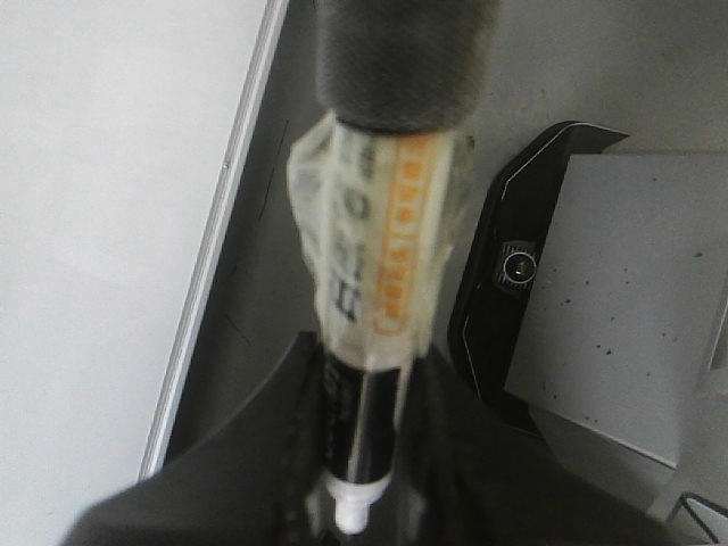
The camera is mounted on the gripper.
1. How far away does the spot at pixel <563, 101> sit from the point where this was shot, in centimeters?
~101.1 centimeters
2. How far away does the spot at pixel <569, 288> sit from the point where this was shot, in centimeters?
~72.2 centimeters
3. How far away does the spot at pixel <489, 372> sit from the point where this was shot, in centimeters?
~88.7 centimeters
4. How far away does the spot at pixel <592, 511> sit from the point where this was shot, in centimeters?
~6.5 centimeters
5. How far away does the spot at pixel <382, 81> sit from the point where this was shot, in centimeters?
~6.7 centimeters
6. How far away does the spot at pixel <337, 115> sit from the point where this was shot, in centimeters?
~7.3 centimeters
